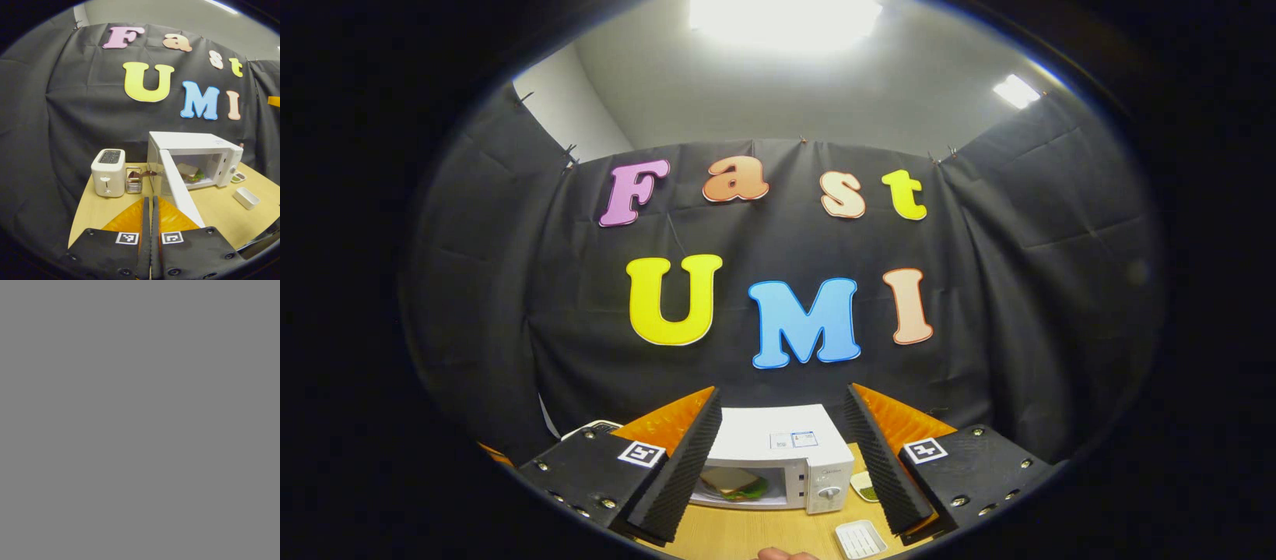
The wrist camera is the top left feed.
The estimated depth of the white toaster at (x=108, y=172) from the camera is 45.2 centimeters.
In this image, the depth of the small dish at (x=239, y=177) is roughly 61.7 centimeters.
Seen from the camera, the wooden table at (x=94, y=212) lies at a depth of 39.5 centimeters.
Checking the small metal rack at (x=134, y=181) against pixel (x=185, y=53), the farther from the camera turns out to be pixel (x=185, y=53).
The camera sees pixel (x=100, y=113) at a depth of 73.1 centimeters.
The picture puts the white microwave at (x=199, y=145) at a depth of 50.3 centimeters.
